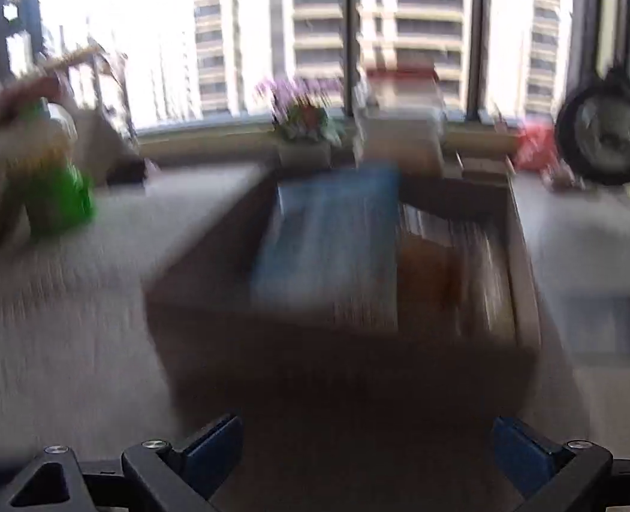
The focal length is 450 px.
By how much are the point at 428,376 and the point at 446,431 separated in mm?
36

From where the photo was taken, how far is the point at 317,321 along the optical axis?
181mm

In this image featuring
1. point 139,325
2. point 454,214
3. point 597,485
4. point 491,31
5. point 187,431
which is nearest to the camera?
point 597,485

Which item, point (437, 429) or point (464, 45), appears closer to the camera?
point (437, 429)

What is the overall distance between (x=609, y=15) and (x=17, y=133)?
2526 millimetres

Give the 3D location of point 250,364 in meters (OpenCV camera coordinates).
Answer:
(-0.031, 0.050, 0.203)

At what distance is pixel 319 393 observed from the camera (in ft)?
0.653

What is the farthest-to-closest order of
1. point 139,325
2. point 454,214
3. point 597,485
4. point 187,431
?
point 454,214 → point 139,325 → point 187,431 → point 597,485

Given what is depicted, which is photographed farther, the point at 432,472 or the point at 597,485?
the point at 432,472

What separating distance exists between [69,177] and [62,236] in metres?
0.067

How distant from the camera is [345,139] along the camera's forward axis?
7.480 feet

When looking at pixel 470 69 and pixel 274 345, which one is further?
pixel 470 69

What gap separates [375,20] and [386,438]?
240.5cm

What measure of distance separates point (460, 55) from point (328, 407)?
7.943 ft

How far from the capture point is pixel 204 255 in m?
0.259

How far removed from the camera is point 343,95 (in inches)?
91.36

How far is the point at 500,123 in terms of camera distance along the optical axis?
2.238m

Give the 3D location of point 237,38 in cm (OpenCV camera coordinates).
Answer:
(-46.4, -124.4, 232.0)

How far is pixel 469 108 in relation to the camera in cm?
227.8

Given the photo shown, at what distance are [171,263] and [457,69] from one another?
239.3 centimetres

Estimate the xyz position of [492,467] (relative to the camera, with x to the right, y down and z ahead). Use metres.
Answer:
(0.079, 0.094, 0.173)

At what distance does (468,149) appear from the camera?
88.77 inches

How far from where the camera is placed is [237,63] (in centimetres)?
238.7
